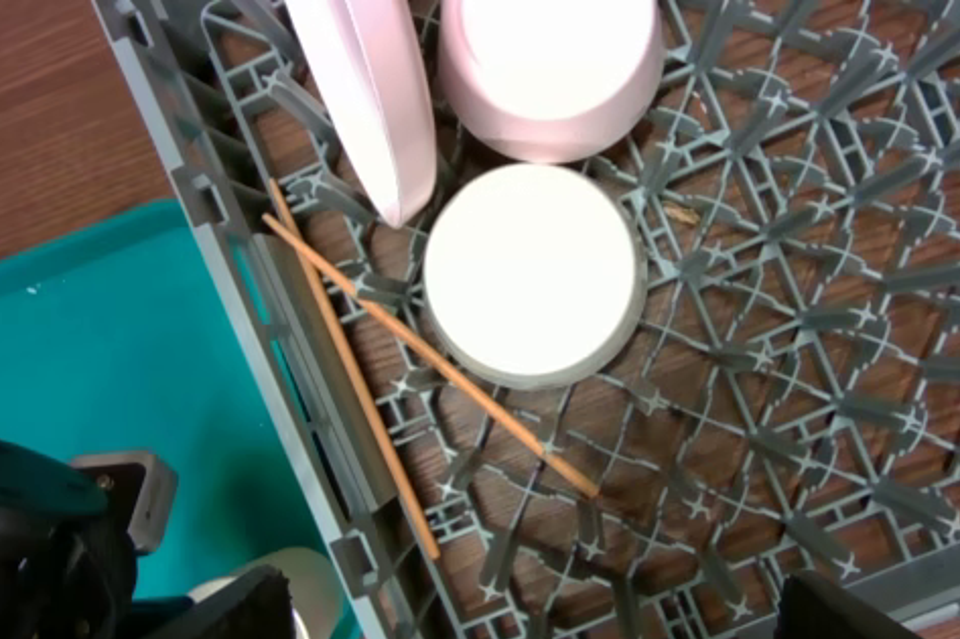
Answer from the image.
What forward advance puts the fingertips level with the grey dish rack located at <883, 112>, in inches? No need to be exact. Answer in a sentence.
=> Only counting the approach direction, the grey dish rack located at <883, 112> is forward of the fingertip plane by 13 inches.
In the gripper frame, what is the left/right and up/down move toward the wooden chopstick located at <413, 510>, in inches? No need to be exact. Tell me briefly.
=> Move 3 inches left and 6 inches down.
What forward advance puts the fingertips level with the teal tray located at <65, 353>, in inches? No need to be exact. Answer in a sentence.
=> Only counting the approach direction, the teal tray located at <65, 353> is forward of the fingertip plane by 12 inches.
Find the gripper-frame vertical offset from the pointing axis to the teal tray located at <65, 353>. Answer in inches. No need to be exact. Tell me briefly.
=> Move the gripper 4 inches down.
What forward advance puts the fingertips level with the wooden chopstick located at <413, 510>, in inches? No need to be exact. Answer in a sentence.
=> Only counting the approach direction, the wooden chopstick located at <413, 510> is forward of the fingertip plane by 9 inches.
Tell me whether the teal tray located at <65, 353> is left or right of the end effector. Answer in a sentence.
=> With respect to the fingers, the teal tray located at <65, 353> is located on the left.
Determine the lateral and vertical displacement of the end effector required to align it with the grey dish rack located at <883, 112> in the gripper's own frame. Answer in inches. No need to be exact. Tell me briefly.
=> It's 8 inches right and 2 inches up.
